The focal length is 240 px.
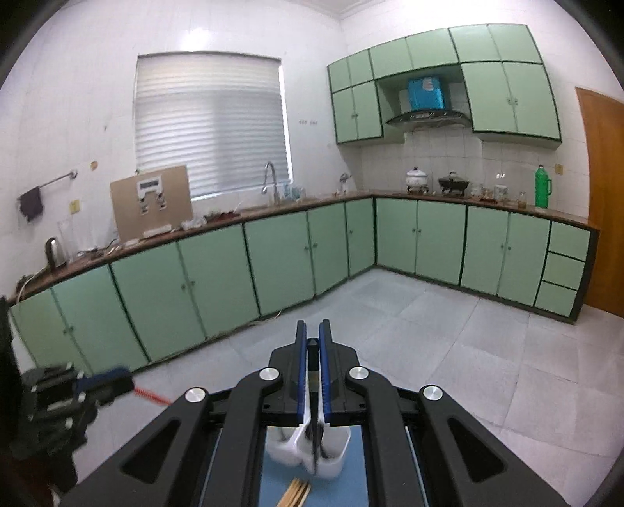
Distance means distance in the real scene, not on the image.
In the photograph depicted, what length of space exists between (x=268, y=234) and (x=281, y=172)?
0.891 m

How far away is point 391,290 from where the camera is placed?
2007 mm

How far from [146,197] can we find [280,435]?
1.501 meters

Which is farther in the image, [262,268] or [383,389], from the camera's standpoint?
[262,268]

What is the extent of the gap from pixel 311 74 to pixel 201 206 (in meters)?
1.895

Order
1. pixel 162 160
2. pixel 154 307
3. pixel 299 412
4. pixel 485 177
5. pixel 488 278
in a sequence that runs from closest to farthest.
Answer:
pixel 299 412 → pixel 154 307 → pixel 162 160 → pixel 488 278 → pixel 485 177

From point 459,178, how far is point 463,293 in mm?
1022

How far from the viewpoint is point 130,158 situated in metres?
1.263

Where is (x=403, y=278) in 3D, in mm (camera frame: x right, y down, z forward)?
(898, 127, 2226)

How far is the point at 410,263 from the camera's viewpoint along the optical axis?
2.188 metres

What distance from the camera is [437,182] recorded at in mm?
2176

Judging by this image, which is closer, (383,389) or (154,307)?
(383,389)

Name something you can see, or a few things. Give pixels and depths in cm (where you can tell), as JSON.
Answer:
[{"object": "slim black utensil", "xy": [312, 375]}, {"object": "white plastic divided holder", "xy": [336, 453], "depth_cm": 27.7}]

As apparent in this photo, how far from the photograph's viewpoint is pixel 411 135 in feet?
7.224

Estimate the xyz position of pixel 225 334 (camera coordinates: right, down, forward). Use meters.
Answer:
(-0.621, 0.498, 1.599)

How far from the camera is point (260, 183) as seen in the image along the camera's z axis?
2055 mm

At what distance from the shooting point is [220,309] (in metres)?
1.479

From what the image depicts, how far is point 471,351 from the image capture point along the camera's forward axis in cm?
114.2
